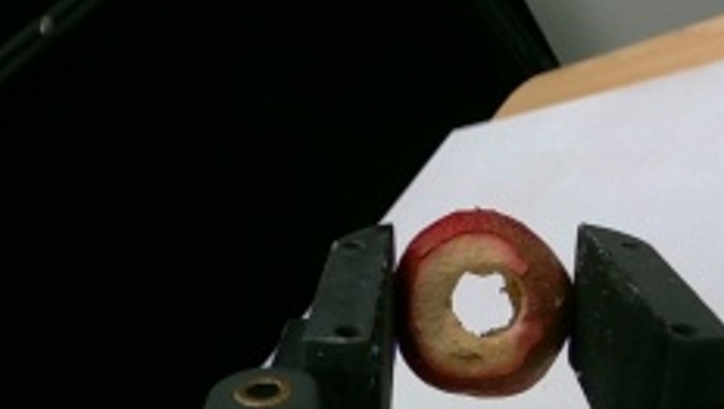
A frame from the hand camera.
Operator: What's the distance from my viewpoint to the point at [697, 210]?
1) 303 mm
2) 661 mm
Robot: 1
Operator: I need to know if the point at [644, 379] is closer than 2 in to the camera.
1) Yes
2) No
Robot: 2
